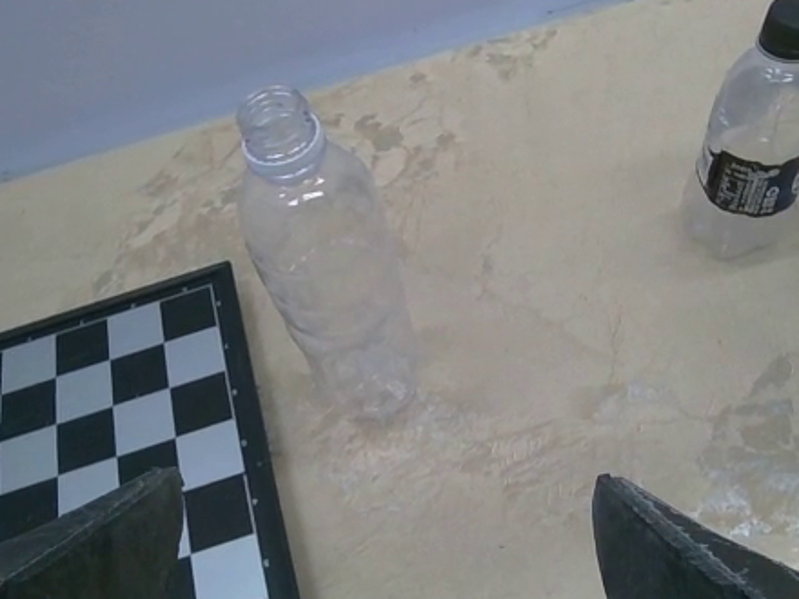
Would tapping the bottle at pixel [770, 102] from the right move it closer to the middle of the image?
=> yes
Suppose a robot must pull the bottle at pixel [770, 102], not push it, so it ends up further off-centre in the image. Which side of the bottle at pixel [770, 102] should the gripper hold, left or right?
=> right
